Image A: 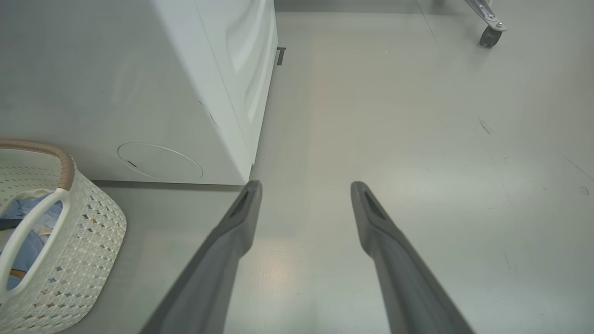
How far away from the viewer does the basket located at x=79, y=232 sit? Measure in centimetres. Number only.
25.8
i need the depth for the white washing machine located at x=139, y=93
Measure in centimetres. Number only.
20.7
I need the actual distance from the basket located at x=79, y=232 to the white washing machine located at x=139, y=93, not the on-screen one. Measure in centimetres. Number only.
19.0
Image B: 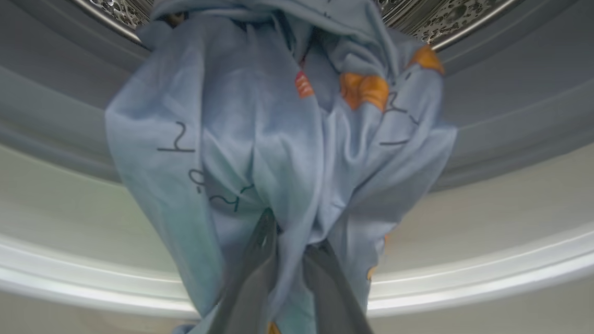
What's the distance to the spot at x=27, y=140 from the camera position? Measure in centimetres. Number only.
6.7
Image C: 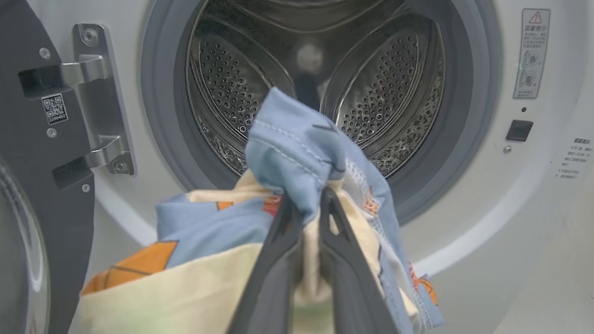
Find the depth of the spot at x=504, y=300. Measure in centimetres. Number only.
40.9
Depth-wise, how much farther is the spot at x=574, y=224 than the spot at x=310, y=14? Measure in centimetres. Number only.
47.4
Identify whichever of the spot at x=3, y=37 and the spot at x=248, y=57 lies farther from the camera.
spot at x=248, y=57
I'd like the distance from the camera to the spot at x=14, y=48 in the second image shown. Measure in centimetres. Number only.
7.0
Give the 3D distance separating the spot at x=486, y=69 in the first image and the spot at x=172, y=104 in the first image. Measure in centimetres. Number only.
73.0
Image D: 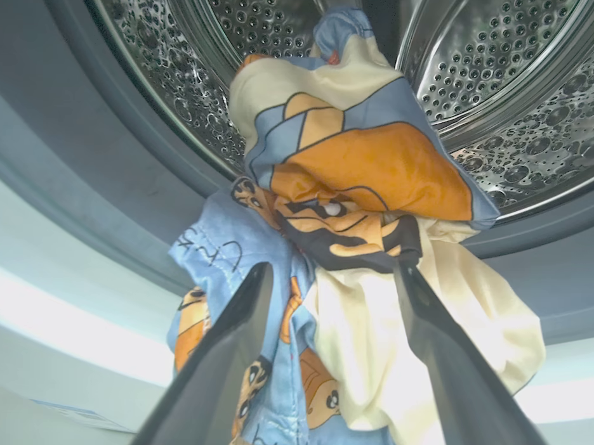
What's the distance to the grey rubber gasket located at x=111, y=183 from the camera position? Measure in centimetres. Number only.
12.4
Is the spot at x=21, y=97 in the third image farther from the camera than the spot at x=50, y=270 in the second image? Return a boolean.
true
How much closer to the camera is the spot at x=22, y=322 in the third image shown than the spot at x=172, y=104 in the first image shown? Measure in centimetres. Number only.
6.4
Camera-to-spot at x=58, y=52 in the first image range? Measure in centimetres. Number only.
16.9
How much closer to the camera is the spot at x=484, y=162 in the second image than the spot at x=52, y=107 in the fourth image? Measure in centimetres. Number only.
2.5
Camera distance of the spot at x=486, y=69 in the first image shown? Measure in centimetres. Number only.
57.0
